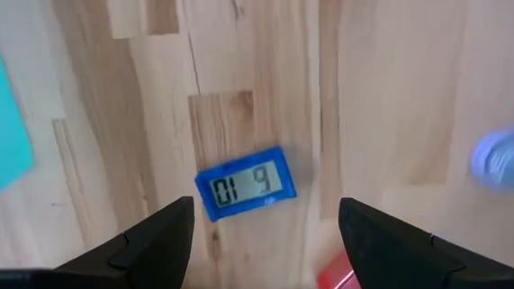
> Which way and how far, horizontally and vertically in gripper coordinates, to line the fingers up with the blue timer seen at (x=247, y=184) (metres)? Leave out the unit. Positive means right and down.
[-0.005, 0.026]
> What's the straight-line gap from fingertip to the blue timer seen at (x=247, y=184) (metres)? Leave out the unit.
0.094
